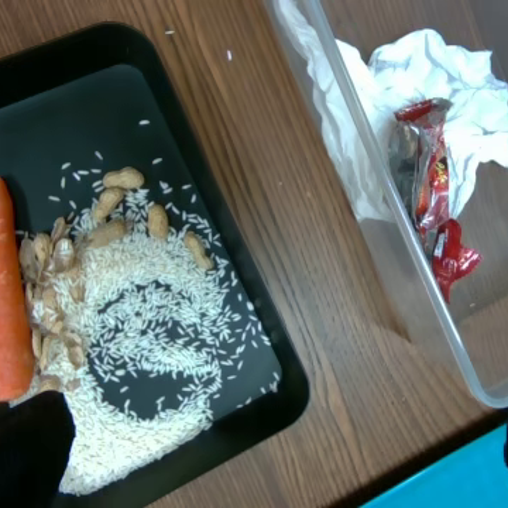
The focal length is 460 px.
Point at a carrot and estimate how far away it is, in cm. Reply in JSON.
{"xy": [4, 360], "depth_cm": 26.8}
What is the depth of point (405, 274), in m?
0.317
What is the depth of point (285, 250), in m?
0.333
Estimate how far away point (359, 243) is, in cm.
34.6
